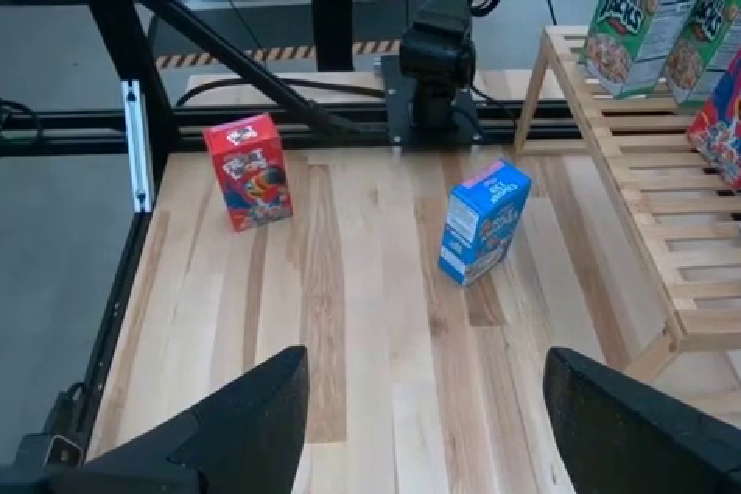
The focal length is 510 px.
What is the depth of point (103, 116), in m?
0.712
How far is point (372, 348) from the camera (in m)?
0.524
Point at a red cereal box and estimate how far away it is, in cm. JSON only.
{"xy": [243, 141], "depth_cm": 52.3}
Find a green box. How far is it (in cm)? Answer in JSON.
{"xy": [721, 22], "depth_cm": 42.6}
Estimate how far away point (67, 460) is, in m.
0.421
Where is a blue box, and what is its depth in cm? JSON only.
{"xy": [489, 197], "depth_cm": 48.0}
